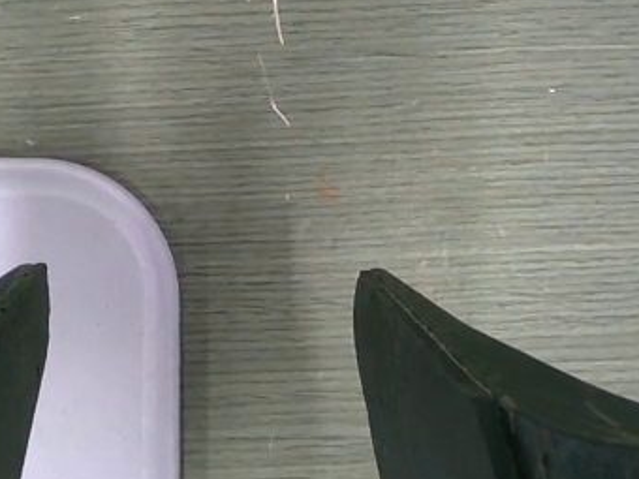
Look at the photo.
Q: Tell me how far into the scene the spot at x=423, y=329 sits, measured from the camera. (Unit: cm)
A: That's 11.1 cm.
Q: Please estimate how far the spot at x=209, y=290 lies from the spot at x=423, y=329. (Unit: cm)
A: 9.6 cm or so.
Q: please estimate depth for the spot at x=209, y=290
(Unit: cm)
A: That's 19.6 cm.
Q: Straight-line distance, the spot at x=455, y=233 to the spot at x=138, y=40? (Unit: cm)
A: Around 9.8 cm, point to point.
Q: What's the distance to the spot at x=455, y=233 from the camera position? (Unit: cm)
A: 20.3 cm, roughly.
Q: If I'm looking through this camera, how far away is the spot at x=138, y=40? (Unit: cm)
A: The camera is 18.7 cm from the spot at x=138, y=40.
